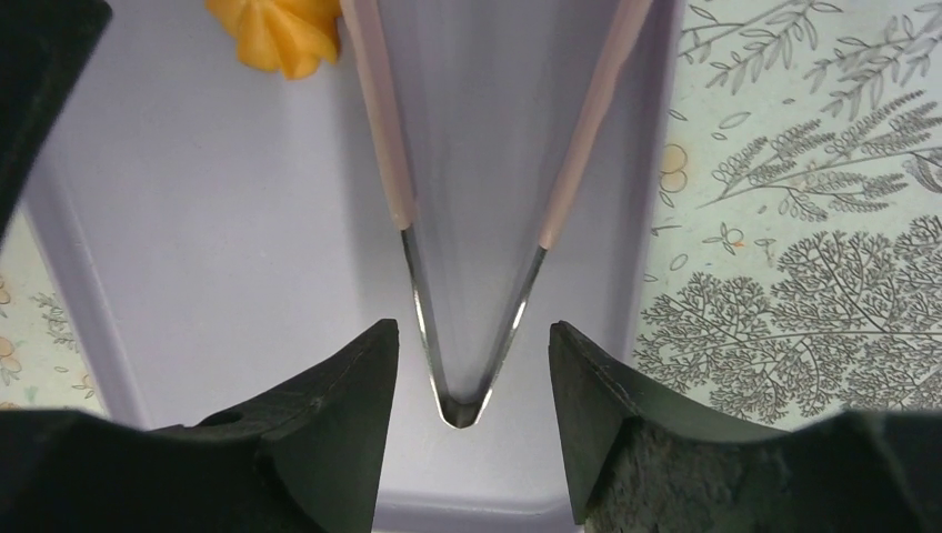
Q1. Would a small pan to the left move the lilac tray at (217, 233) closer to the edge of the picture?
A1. no

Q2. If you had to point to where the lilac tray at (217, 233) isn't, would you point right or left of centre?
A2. right

